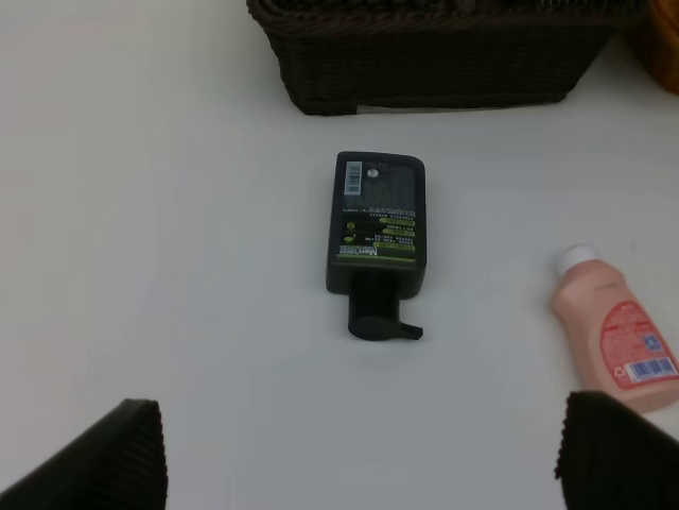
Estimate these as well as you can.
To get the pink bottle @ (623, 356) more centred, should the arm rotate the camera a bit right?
Yes.
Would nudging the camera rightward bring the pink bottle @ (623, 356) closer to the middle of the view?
Yes.
